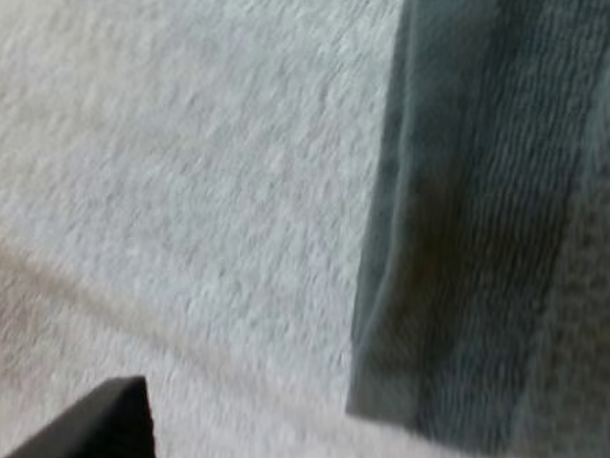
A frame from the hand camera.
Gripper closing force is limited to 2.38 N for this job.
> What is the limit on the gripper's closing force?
2.38 N
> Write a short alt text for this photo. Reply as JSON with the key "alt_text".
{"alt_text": "Blurry close-up of a dark grey-green cloth lying on a pale, textured fabric surface"}
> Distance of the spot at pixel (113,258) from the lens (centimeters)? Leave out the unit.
29.6
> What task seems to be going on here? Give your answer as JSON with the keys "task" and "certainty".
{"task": "handling or folding a cloth", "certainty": "low, as one frame shows no clear action"}
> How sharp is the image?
Blurry and soft
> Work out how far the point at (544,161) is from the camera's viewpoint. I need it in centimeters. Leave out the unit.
20.5
